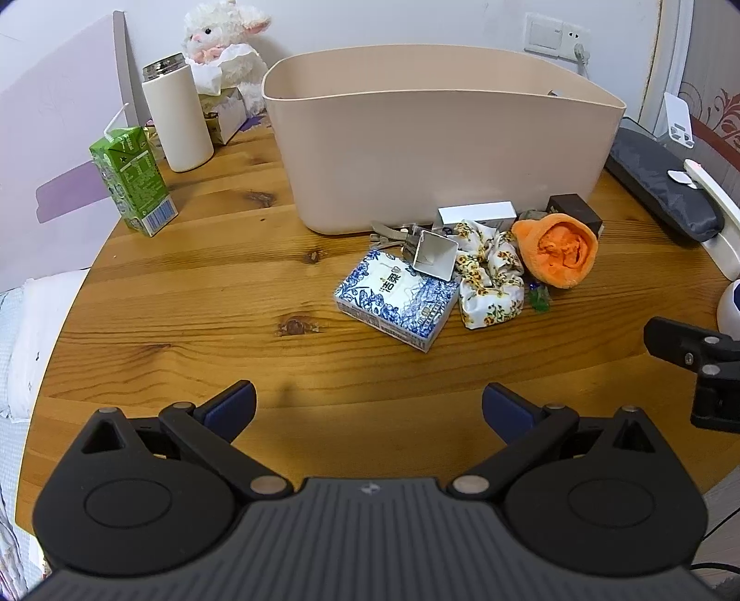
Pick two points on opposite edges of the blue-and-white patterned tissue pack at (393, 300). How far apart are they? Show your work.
Physical size ≈ 4.4 cm
Opposite edges: (379, 330), (410, 267)
Size in pixels = √((410 − 379)² + (330 − 267)²) = 70 px
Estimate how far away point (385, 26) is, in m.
0.492
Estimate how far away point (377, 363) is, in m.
0.199
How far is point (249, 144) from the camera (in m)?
0.414
